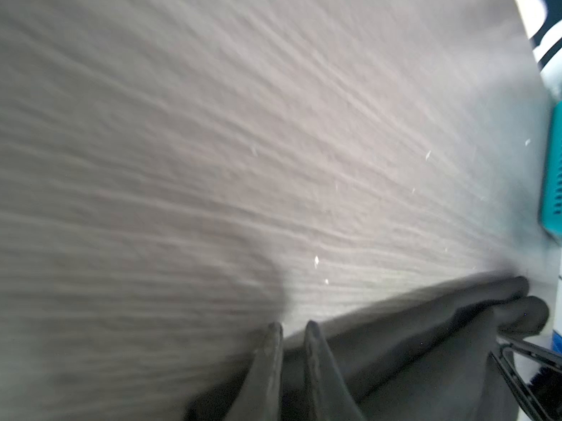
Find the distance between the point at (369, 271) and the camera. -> About 13 centimeters.
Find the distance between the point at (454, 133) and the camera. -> About 18 centimeters.
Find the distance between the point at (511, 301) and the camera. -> About 25 centimeters.
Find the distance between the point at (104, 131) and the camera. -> About 7 centimeters.
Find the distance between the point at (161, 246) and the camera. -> About 8 centimeters.
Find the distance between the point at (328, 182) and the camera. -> About 11 centimeters.
